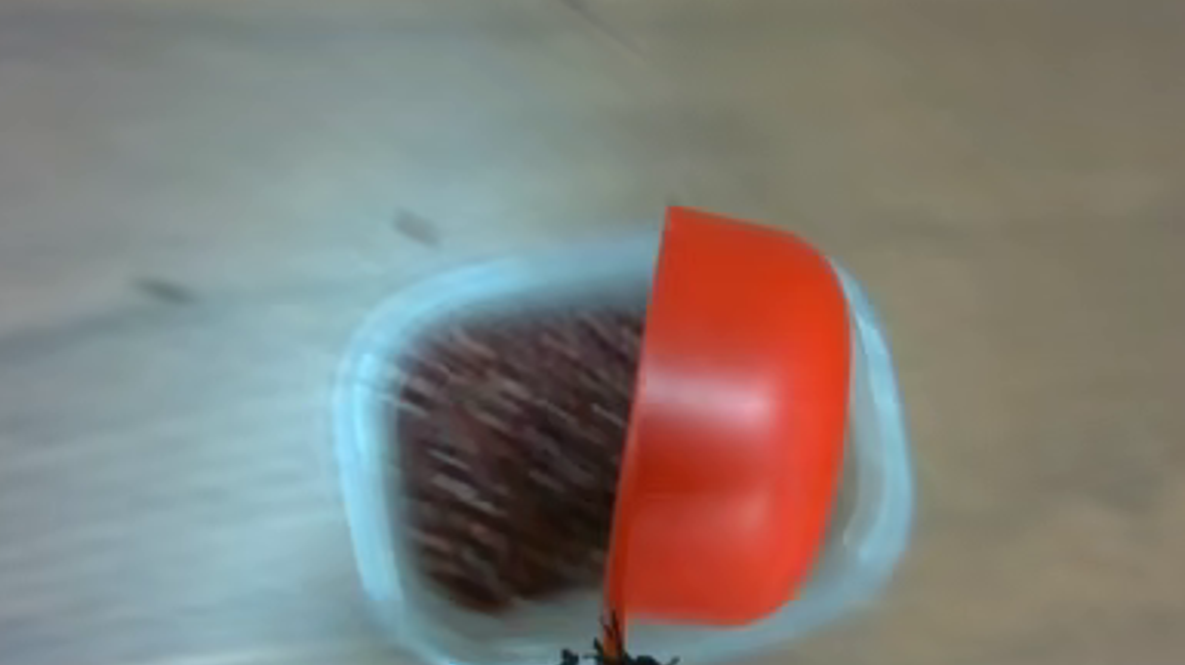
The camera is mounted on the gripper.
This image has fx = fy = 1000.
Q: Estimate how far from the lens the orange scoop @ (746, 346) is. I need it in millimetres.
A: 126 millimetres
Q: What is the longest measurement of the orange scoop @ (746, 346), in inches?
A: 2.1 inches
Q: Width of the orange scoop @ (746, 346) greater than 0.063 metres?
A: No
